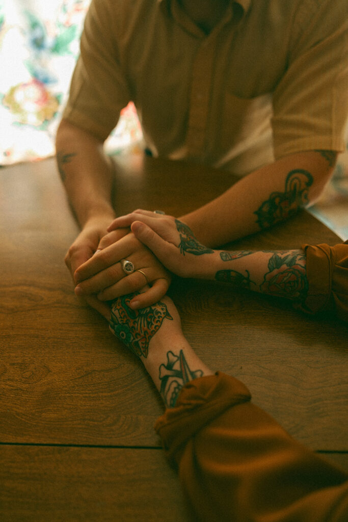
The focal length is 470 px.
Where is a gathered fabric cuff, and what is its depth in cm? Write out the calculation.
Position in the image: (198, 409)
Edges: (161, 439), (237, 379)
Size in the image = sqrt((237 - 161)^2 + (439 - 379)^2) = 97 px
True size ≈ 11.5 cm
Distance from the camera = focal length * true size / size in the image = 470 * 11.5 / 97 = 55.7 cm
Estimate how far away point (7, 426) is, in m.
0.59
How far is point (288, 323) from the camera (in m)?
0.70
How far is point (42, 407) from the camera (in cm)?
60.7
